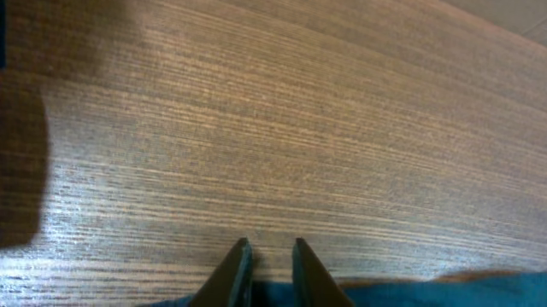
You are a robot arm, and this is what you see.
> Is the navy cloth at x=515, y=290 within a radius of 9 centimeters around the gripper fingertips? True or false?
False
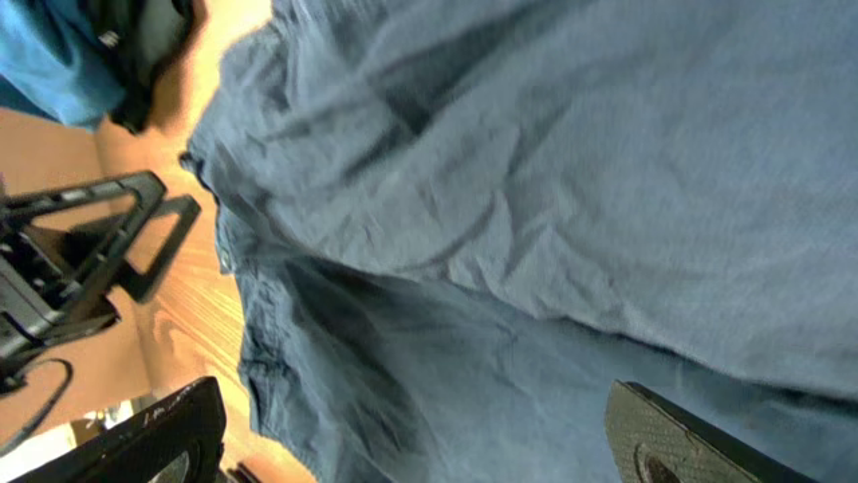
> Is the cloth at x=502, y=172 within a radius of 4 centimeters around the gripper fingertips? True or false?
False
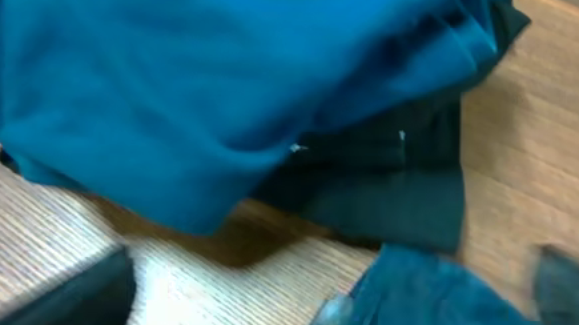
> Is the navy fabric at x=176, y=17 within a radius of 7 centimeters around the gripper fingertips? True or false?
False
